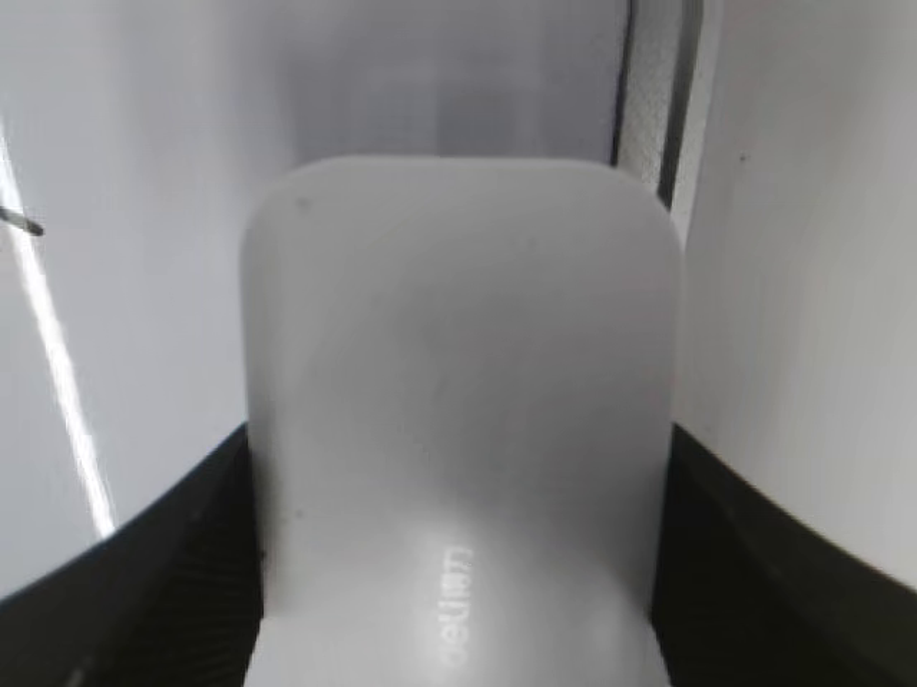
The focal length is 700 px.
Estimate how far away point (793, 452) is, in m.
0.19
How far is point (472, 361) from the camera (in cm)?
9.7
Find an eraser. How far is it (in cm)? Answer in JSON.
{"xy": [460, 430], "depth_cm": 9.9}
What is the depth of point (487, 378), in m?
0.10
